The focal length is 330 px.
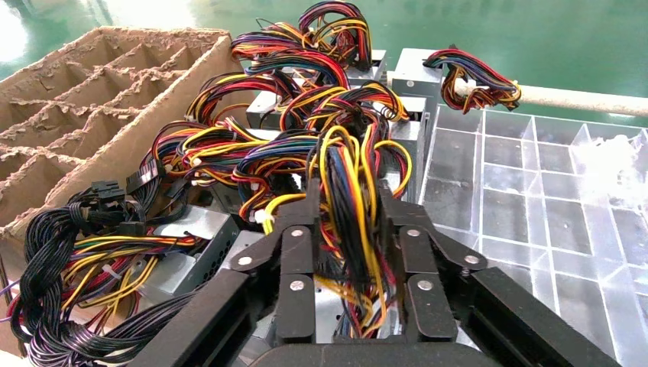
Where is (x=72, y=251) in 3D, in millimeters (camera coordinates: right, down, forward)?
(-185, 47, 240)

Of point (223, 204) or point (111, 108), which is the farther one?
point (111, 108)

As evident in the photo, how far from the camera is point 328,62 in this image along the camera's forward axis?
1.170ft

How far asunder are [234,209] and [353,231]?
0.216 metres

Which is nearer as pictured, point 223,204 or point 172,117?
point 223,204

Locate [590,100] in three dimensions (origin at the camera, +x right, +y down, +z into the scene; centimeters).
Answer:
(41.5, -13.6, 51.9)

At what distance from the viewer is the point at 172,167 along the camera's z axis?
311mm

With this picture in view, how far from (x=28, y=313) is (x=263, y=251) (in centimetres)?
22.3

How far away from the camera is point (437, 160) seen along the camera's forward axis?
543 millimetres

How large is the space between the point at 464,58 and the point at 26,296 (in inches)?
19.40

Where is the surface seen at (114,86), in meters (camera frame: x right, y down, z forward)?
(-0.327, -0.155, 0.509)

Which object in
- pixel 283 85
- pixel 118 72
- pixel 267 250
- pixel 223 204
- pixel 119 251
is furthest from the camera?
pixel 118 72

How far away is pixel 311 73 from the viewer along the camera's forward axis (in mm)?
382

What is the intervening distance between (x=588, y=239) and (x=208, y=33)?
0.621 m

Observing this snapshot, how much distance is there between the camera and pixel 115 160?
1.134 feet

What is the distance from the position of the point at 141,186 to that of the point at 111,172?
0.070 meters

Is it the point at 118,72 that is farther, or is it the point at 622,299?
the point at 118,72

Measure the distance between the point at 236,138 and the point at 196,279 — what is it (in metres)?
0.128

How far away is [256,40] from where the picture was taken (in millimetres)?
469

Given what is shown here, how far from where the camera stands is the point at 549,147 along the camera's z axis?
1.795 ft

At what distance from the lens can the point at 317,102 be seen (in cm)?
36.8

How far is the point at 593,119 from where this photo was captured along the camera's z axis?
1.769 ft

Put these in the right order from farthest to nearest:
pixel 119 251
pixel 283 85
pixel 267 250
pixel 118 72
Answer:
1. pixel 118 72
2. pixel 283 85
3. pixel 119 251
4. pixel 267 250
